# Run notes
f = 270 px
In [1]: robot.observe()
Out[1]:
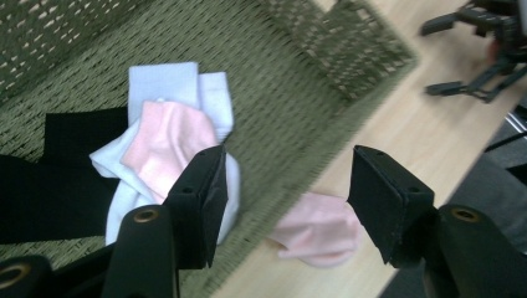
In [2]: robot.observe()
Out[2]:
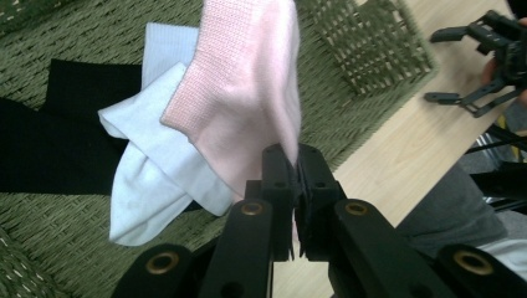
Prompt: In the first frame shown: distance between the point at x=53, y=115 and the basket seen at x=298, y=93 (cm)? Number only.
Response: 25

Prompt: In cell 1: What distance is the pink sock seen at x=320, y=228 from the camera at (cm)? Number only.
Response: 31

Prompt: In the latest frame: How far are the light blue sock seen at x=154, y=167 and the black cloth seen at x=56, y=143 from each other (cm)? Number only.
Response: 8

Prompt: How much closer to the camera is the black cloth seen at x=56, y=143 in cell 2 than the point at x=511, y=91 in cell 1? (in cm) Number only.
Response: 16

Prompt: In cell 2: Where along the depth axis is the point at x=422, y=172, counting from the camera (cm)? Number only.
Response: 39

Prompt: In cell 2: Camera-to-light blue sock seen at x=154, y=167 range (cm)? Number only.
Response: 25

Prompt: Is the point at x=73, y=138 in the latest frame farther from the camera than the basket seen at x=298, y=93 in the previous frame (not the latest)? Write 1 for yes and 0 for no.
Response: 0

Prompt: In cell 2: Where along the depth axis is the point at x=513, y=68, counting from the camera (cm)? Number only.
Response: 33

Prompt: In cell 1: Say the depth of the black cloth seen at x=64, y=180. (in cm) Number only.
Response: 24

